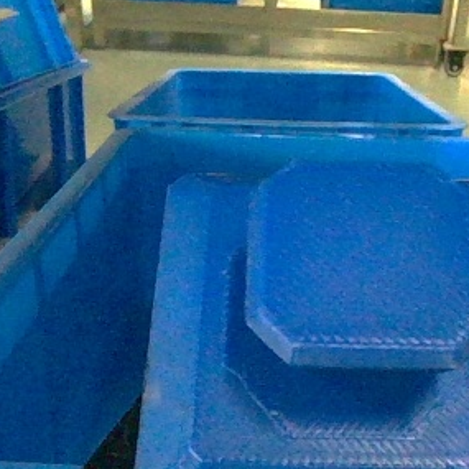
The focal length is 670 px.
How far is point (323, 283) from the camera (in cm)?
6.2
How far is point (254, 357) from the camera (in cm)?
6.5
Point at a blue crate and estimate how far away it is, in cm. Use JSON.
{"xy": [389, 109], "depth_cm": 88.6}
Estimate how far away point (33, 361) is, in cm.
28.4
